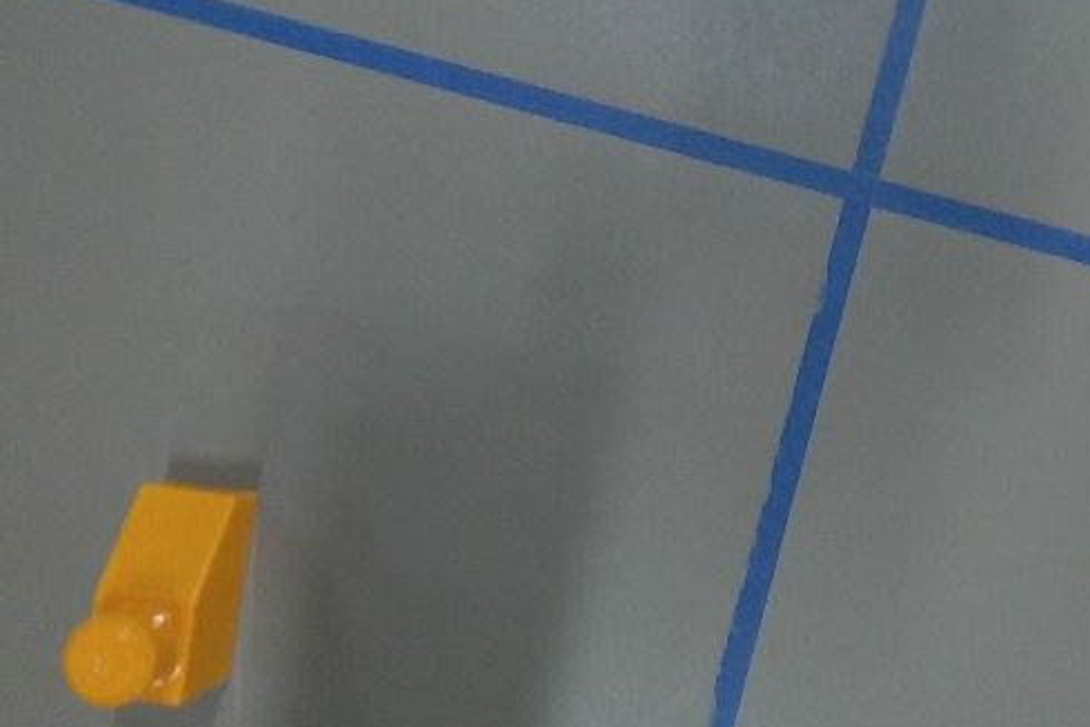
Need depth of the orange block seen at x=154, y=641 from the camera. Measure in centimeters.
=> 30.0 cm
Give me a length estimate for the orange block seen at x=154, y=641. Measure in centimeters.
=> 6.7 cm
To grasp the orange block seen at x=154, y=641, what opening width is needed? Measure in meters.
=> 0.043 m
